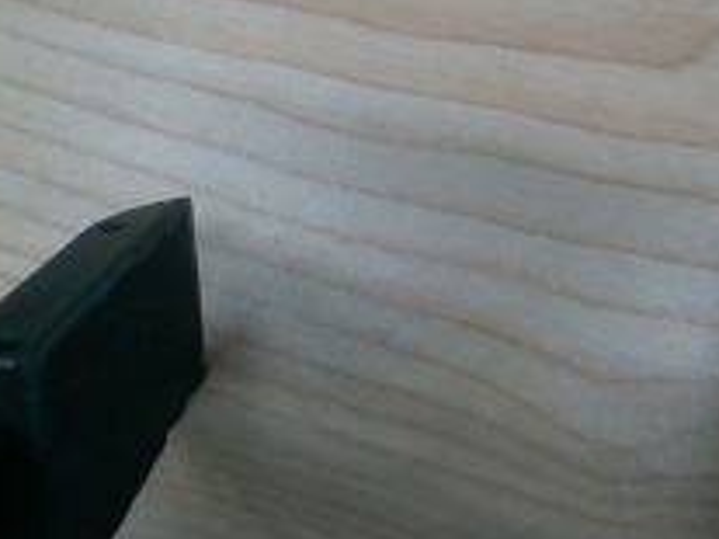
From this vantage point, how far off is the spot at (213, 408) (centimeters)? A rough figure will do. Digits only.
10
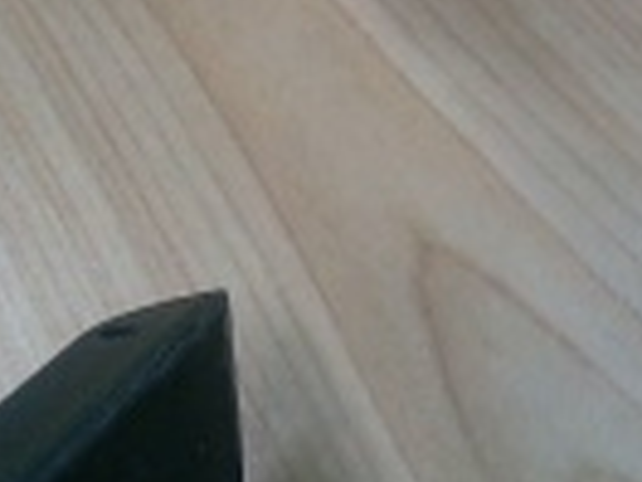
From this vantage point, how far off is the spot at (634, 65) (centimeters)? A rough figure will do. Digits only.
12
